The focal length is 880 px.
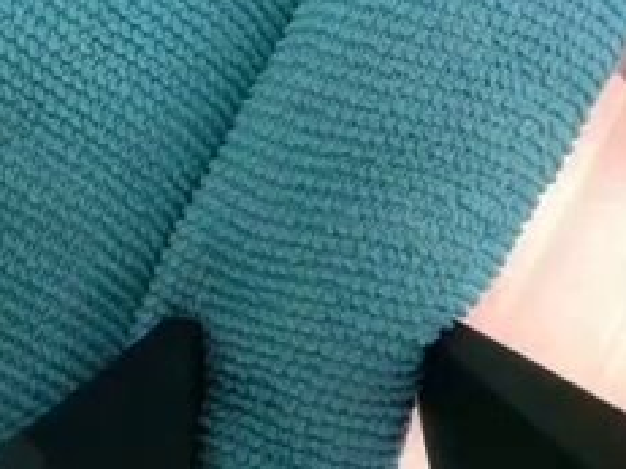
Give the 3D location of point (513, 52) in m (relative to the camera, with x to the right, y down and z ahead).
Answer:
(0.023, -0.021, 0.104)

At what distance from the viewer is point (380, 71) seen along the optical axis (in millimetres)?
103

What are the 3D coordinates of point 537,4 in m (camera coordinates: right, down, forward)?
(0.026, -0.027, 0.104)

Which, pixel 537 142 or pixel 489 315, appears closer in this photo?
pixel 537 142

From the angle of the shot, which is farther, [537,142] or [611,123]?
[611,123]

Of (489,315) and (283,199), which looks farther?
(489,315)

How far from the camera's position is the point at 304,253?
4.04 inches

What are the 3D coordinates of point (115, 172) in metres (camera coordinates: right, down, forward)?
(-0.024, -0.007, 0.103)

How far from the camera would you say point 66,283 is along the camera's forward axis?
10.2 cm

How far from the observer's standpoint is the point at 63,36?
0.319 ft

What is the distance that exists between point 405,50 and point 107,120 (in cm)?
3.6

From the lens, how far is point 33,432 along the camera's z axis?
73 millimetres

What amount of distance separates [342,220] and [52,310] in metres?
0.036

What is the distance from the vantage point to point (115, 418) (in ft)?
0.248

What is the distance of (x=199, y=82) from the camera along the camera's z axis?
0.353 ft

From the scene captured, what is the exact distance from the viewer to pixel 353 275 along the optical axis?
10.2 centimetres

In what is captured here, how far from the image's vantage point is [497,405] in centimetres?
8.3

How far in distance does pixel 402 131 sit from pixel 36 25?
0.142ft

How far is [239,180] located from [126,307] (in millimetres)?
21

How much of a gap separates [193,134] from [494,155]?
36mm
